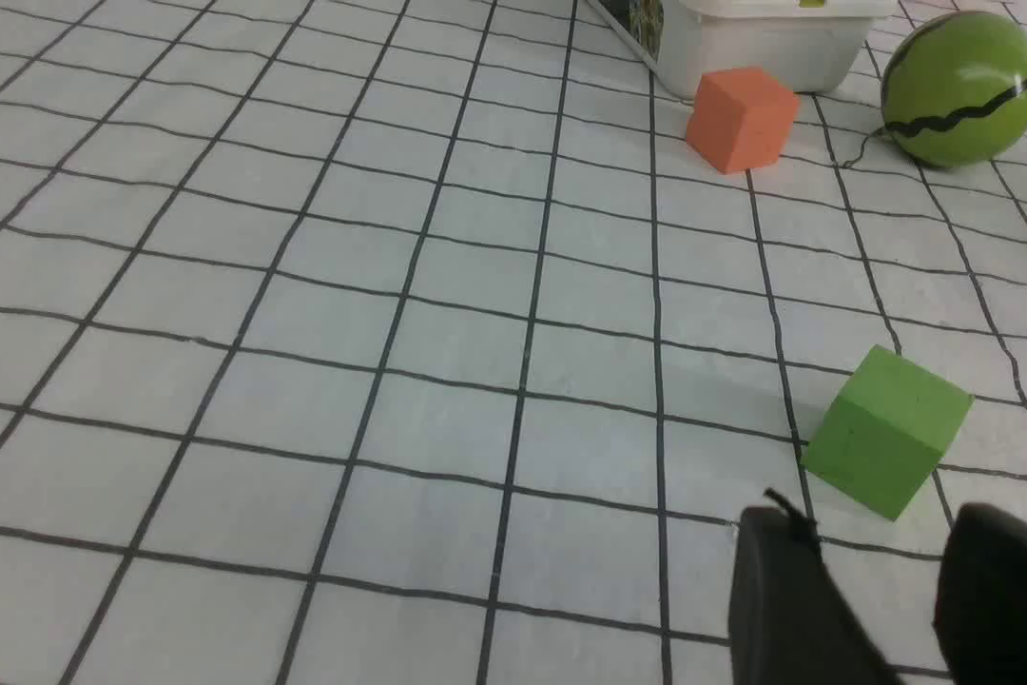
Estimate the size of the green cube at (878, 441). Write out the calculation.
Physical span: about 4.7 cm
Opposite edges: (846, 494), (924, 369)
Apparent span = sqrt((924 - 846)^2 + (494 - 369)^2) = 147 px
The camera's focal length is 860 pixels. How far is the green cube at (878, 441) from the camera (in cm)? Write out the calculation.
Distance = focal length * physical span / apparent span = 860 * 4.7 / 147 = 27.5 cm
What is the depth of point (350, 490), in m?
0.25
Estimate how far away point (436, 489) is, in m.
0.25
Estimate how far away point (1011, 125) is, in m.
0.41
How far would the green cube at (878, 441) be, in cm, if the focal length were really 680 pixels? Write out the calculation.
Distance = focal length * physical span / apparent span = 680 * 4.7 / 147 = 21.7 cm
